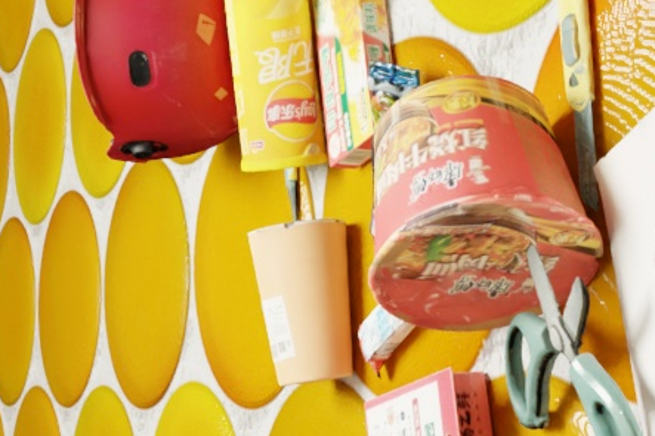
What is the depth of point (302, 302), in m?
1.024
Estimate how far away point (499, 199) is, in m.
0.763
